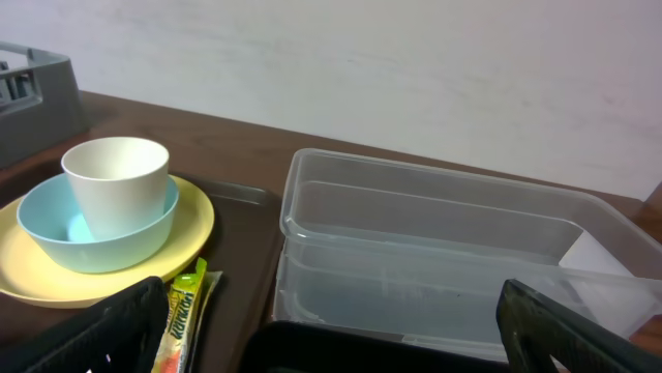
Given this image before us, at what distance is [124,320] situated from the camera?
0.264 ft

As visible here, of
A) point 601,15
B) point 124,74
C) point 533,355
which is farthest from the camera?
point 124,74

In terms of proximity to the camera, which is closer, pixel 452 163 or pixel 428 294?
pixel 428 294

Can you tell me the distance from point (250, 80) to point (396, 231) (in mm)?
385

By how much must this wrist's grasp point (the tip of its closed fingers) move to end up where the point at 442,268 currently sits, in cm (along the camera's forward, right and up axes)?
(14.3, 8.1, -2.4)

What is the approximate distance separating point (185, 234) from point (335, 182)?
15.6 cm

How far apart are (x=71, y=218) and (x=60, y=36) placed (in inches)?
19.21

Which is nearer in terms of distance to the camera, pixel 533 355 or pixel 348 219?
pixel 533 355

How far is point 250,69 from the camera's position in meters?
0.586

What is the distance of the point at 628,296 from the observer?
0.850 feet

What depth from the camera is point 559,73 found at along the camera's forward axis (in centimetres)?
52.8

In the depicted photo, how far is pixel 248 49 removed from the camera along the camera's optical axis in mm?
570

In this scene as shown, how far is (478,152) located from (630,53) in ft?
0.833

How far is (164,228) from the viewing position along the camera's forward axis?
0.290m

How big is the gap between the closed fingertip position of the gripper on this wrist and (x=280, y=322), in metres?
0.138

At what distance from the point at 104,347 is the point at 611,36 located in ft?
2.243

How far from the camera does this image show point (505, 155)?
0.604 m

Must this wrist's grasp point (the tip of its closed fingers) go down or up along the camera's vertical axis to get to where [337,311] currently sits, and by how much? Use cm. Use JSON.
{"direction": "down", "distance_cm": 6.7}

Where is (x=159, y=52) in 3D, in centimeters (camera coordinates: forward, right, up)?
(59.1, -29.8, 23.5)

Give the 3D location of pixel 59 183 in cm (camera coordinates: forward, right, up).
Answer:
(30.0, -24.2, 0.1)

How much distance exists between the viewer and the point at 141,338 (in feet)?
0.286

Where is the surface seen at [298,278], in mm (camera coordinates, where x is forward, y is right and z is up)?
(255, -22, -70)

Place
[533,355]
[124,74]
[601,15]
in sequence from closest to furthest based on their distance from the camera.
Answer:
[533,355]
[601,15]
[124,74]

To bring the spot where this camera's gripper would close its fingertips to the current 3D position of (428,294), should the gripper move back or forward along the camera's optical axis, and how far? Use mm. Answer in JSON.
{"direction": "forward", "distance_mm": 158}

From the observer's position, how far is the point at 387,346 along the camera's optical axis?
0.224 meters

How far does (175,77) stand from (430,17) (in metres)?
0.451

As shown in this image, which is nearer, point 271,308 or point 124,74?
point 271,308
